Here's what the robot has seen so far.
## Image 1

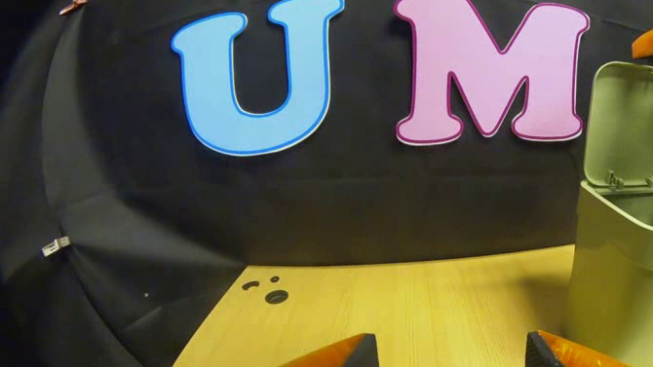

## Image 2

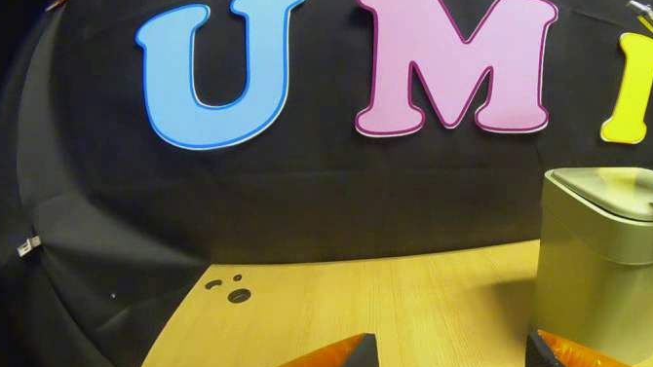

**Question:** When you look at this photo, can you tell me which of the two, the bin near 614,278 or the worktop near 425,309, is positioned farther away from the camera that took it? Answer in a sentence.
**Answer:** Measured from the camera, the farther of the bin near 614,278 and the worktop near 425,309 is the worktop.

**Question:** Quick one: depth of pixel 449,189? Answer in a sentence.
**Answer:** The estimated depth of pixel 449,189 from the camera is 454 millimetres.

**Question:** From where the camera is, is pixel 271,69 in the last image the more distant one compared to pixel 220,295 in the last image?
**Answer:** no

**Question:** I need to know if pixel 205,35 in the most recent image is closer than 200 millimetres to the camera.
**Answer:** no

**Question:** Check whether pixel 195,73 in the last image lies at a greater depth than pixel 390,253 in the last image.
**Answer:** no

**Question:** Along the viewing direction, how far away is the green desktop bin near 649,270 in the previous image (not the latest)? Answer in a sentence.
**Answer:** The distance from the camera to the green desktop bin near 649,270 in the previous image (not the latest) is 135 millimetres.

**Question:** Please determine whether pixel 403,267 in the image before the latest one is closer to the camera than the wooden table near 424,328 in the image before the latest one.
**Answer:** no

